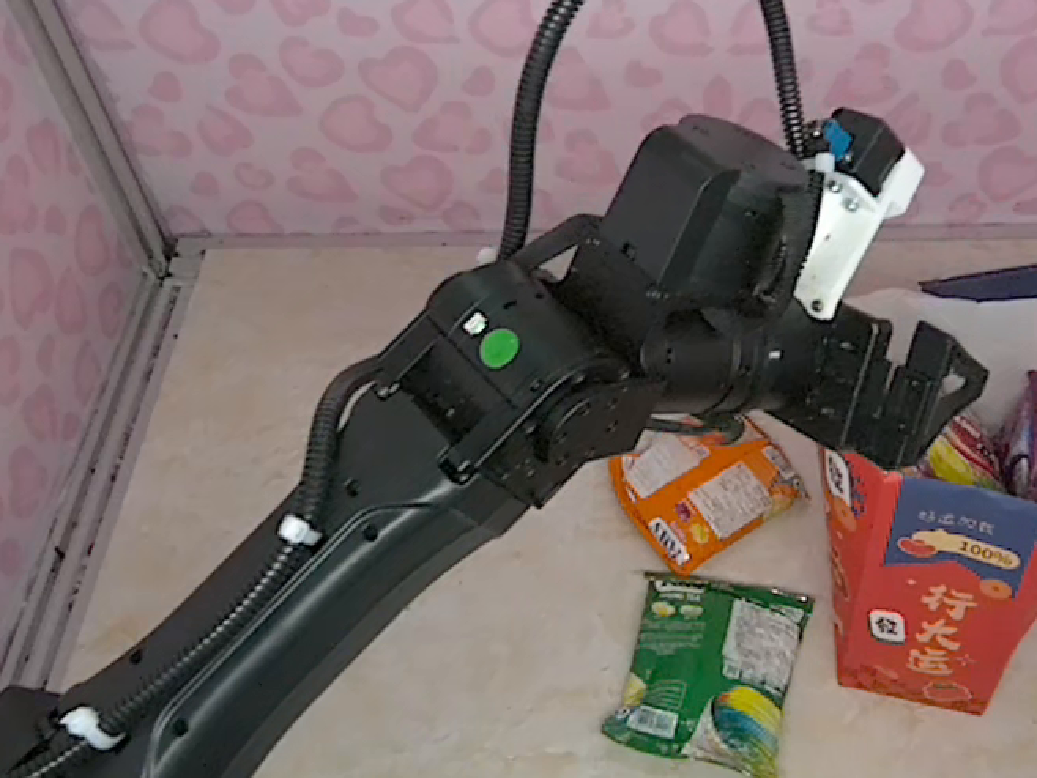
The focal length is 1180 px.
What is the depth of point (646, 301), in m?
0.45
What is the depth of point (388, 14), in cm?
106.4
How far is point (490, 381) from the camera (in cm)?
42.3
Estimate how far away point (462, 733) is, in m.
0.90
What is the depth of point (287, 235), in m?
1.25
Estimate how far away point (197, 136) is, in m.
1.16
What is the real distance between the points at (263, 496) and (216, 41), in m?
0.42
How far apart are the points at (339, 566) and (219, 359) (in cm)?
78.2
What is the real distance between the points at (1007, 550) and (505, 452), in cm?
44.8
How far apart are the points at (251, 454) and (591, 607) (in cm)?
34.6
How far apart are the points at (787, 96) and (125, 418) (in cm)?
83.6
